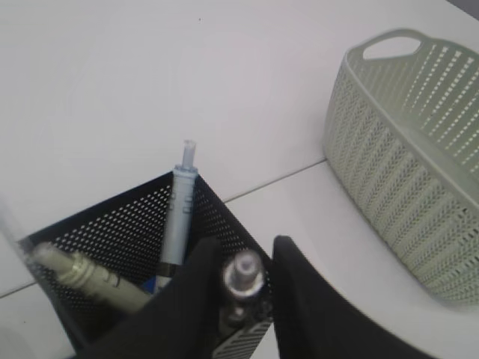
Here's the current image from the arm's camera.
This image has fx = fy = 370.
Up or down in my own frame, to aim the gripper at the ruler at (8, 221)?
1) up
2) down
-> 2
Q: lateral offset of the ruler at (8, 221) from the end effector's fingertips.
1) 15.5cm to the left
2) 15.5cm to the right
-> 1
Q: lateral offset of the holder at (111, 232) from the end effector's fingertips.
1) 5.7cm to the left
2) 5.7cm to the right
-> 1
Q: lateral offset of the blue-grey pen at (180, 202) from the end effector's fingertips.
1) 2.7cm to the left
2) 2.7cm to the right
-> 1
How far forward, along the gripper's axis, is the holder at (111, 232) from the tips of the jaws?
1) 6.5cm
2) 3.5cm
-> 2
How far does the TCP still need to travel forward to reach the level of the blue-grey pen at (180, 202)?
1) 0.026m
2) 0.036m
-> 2
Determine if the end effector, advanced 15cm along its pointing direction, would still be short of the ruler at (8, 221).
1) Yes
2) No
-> 2
